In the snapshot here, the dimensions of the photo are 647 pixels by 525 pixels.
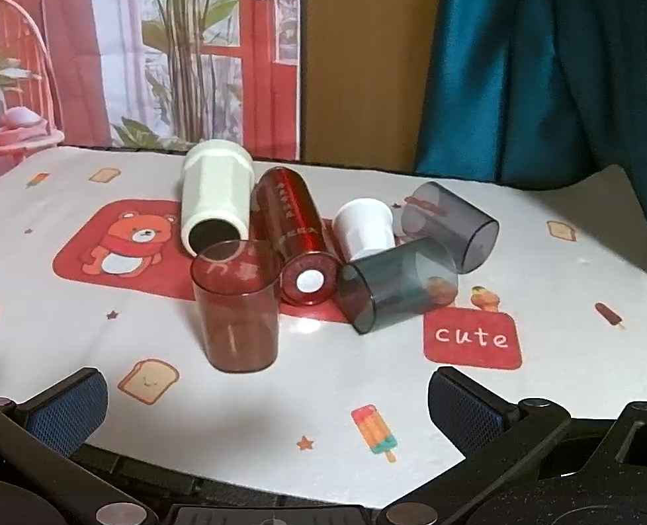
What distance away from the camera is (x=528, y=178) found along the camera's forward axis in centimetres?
69.9

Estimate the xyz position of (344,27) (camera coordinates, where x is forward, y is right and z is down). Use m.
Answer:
(0.758, 0.041, -0.392)

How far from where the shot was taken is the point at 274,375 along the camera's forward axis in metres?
0.40

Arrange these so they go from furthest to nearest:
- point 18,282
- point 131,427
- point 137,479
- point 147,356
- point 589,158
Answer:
point 589,158 → point 18,282 → point 147,356 → point 131,427 → point 137,479

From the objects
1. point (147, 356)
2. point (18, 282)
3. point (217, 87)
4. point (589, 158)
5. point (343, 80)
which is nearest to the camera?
point (147, 356)

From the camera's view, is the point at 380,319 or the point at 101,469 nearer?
the point at 101,469

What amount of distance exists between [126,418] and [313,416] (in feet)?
0.48

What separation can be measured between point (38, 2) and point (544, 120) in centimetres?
94.0

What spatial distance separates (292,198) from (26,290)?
0.31 meters

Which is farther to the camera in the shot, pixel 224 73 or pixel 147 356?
pixel 224 73

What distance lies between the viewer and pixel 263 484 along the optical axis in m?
0.32

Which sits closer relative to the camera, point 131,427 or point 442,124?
point 131,427

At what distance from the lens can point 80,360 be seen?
39.5 centimetres

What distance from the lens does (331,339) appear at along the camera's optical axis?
437 mm

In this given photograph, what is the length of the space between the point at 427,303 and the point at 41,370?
1.161 ft

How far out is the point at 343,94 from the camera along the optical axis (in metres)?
0.82

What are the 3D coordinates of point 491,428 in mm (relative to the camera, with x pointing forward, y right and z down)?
(97, 36, 35)

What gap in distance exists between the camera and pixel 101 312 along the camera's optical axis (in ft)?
1.47

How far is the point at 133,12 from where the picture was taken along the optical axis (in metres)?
0.80

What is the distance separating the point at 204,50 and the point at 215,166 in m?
0.45

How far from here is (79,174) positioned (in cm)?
69.2

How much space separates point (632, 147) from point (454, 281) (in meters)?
0.31

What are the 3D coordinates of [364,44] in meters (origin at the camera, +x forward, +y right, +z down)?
(0.739, 0.071, -0.350)
